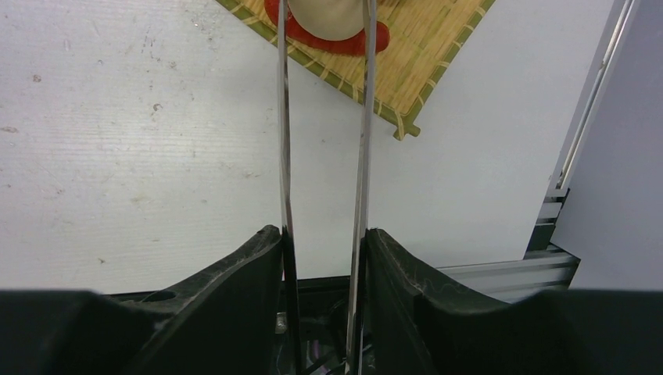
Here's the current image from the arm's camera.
Question: Work out how far the surface at (303, 76) is from the surface at (403, 40). In mm, please. Just the number.
Answer: 87

Question: I'd like to know the distance between the surface at (154, 56) and the surface at (276, 63). In mm, please. Just the number.
Answer: 89

Question: In this picture, how far from the camera is the surface at (276, 63) (mm)? Just the number.
Answer: 268

Question: Taking 200 millimeters as the threshold, is the surface at (303, 76) beyond it from the camera?
Answer: yes

Question: Would the surface at (603, 150) be farther from the viewpoint than the surface at (154, 56)?
Answer: yes

Question: Need depth of the surface at (413, 57) from the camera. In mm, please. Just the number.
Answer: 282

Question: What's the depth to the surface at (403, 40) (mm)? Just the number.
Answer: 276

